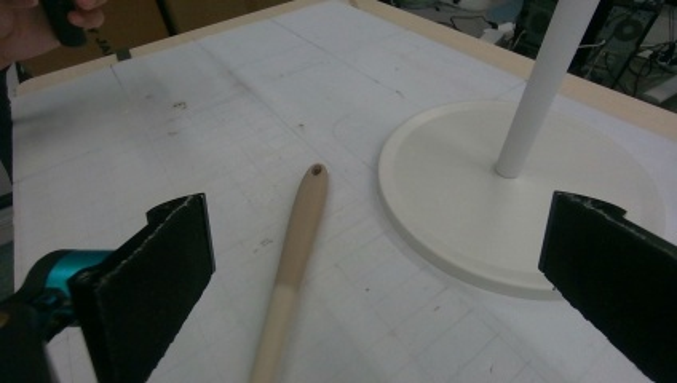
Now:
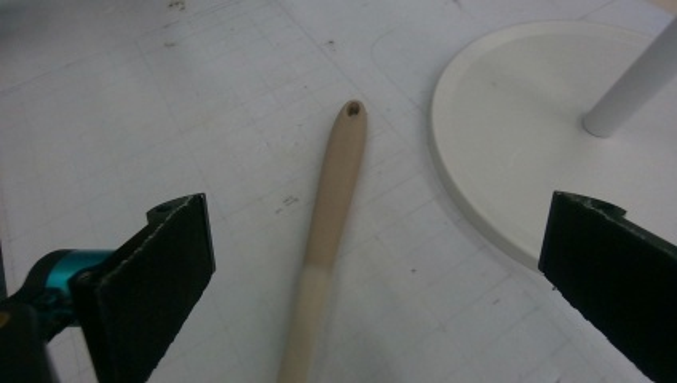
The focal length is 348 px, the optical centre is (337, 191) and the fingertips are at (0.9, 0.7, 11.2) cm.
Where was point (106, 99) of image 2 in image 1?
[117, 175]
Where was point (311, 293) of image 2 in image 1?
[280, 309]
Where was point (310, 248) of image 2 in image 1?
[280, 272]
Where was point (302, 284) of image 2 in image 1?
[273, 300]
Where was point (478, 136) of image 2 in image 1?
[415, 184]
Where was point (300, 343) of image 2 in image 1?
[271, 351]
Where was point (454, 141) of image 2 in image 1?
[396, 188]
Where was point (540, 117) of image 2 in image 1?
[463, 168]
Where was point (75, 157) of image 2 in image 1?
[87, 219]
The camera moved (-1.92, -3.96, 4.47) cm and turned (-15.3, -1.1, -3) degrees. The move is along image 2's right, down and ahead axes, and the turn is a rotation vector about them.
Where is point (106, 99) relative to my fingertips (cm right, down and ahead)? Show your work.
Same point in image 1: (117, 175)
Lens distortion: small
Without the rotation = (117, 175) rotated by (15.3, 1.1, 3) degrees = (118, 67)
Shift in y = 67 - 99 = -32 px
Pixels from centre = 67 - 191 = -124 px
Depth = (focal length · move down - pixels from centre · move ahead) / shift = (348 · (-3.96) - (-124) · 4.47) / (-32) = (-1378.08 - (-554.28)) / (-32) = -823.8 / (-32) = 25.7 cm
Right of the camera ≈ -17.3 cm
Down from the camera ≈ -6.8 cm
From the fingertips = (right, down, depth) - fingertips = (-17.3, -6.8, 25.7) - (0.9, 0.7, 11.2) = (-18.2, -7.5, 14.5) cm
Between the fingers? no
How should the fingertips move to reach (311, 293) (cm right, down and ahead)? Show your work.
Same point in image 1: (280, 309)
Lens distortion: small
Without the rotation = (280, 309) rotated by (15.3, 1.1, 3) degrees = (286, 209)
Shift in y = 209 - 293 = -84 px
Pixels from centre = 209 - 191 = 18 px
Depth = (focal length · move down - pixels from centre · move ahead) / shift = (348 · (-3.96) - 18 · 4.47) / (-84) = (-1378.08 - 80.46) / (-84) = -1458.54 / (-84) = 17.4 cm
Right of the camera = (x - centre x) · depth / focal length = (311 - 337) · 17.4 / 348 = -1.3 cm
Down from the camera = (y - centre y) · depth / focal length = (293 - 191) · 17.4 / 348 = 5.1 cm
From the fingertips = (right, down, depth) - fingertips = (-1.3, 5.1, 17.4) - (0.9, 0.7, 11.2) = (-2.2, 4.4, 6.2) cm
Between the fingers? no
